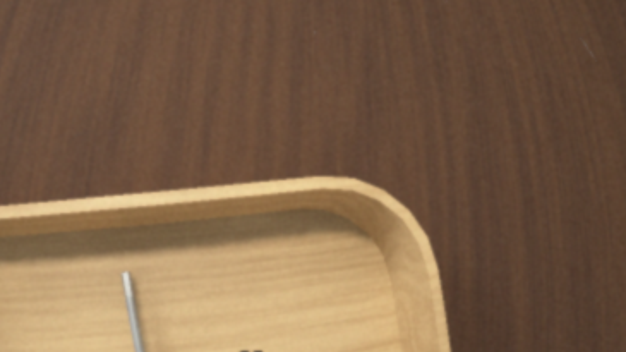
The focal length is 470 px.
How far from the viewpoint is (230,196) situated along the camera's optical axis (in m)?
0.17

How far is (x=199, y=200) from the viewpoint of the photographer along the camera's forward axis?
0.532 feet

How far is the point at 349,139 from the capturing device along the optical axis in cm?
22.8

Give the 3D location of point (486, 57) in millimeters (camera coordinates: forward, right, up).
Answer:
(270, 108, 72)

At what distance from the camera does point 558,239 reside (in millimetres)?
247

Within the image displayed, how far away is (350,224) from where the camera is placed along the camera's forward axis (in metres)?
0.21

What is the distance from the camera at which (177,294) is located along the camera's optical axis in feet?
0.61

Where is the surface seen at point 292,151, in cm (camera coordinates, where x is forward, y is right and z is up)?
(21.9, -1.0, 1.1)

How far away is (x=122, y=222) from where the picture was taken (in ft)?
0.58

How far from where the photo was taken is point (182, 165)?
0.668 ft
